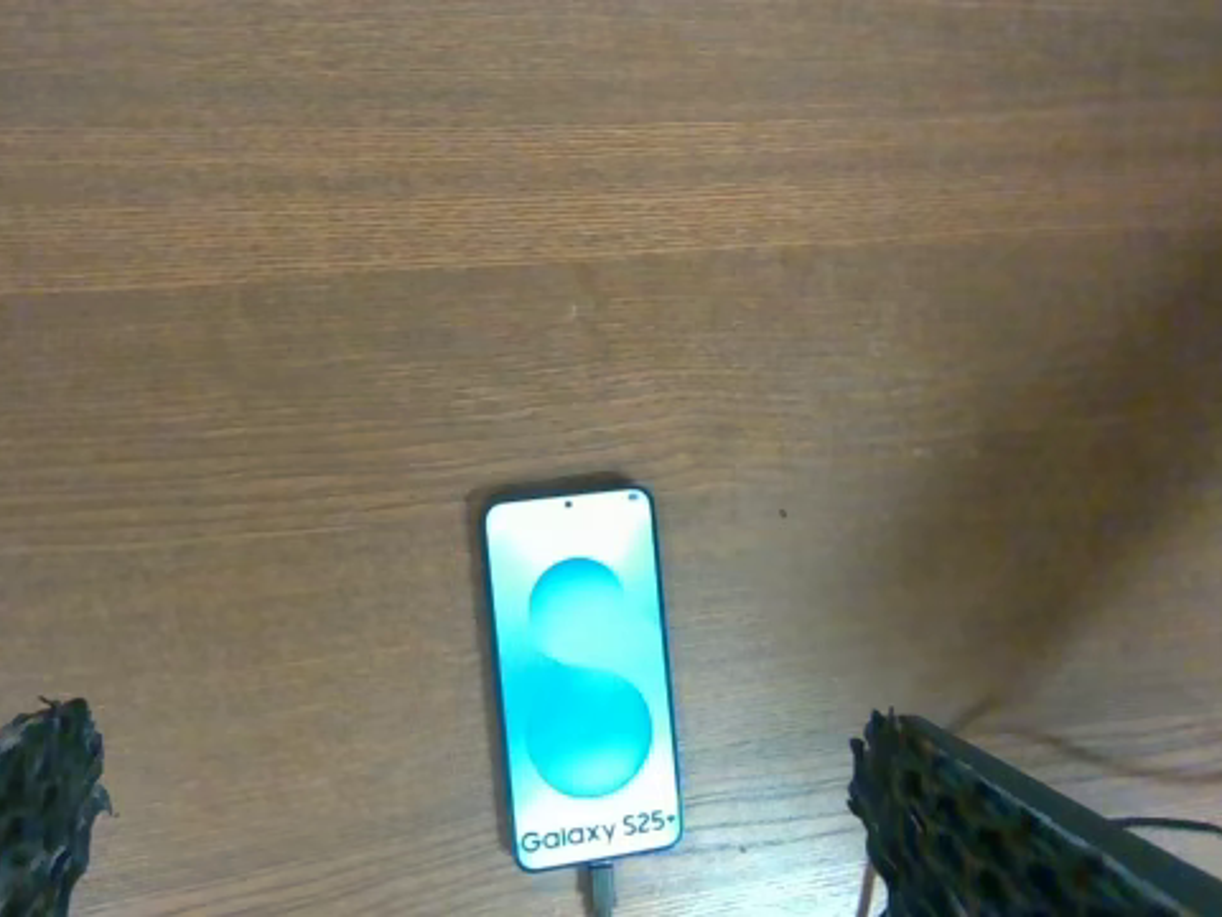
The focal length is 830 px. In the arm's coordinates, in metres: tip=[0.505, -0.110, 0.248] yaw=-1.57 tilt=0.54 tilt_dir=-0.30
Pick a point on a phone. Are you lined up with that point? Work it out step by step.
Phone: pixel (574, 556)
Going straight down, the gripper lands at: (383, 574)
Gap right in the picture ≈ 0.080 m
Gap up in the picture ≈ 0.008 m
Picture right, in the arm's axes = (cos(yaw), sin(yaw)) = (cos(-1.57), sin(-1.57)) = (0.001, -1.000)
Picture up, in the arm's axes = (-sin(yaw), cos(yaw)) = (1.000, 0.001)
Move = gap right × picture right + gap up × picture up = 0.080 × (0.001, -1.000) + 0.008 × (1.000, 0.001) = (0.008, -0.080) m
Goal = tip + move = (0.505, -0.110) + (0.008, -0.080) = (0.513, -0.190) m
Length of the move = √(0.008² + (-0.080)²) = 0.080 m
Lined up (within 0.02 m)? 0.080 ≥ 0.02, so no
